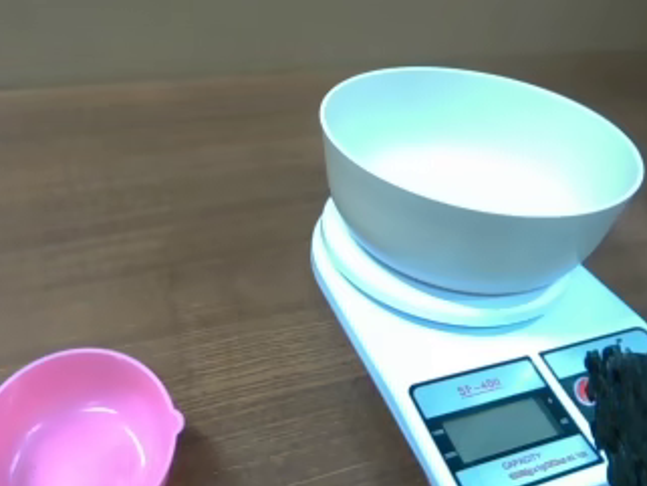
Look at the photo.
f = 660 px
Check: the pink scoop at (85, 418) lies to the left of the end effector? (yes/no)
Yes.
Shift the hand to face the display at (510, 426): how much over and up or down?
9.0 cm right; 16.1 cm down.
How far do the arm's fingertips sit from the scale at (474, 357)?
24.0 cm.
At what distance from the camera does the display at (510, 426) appear?
28.3 cm.
Left/right offset of the white bowl at (484, 170) with respect to the end effector?
11.6 cm right.
how far do I still have to push forward to be even with the white bowl at (484, 170)
30.2 cm.
Let me know the depth of the pink scoop at (85, 418).
27.2 cm.
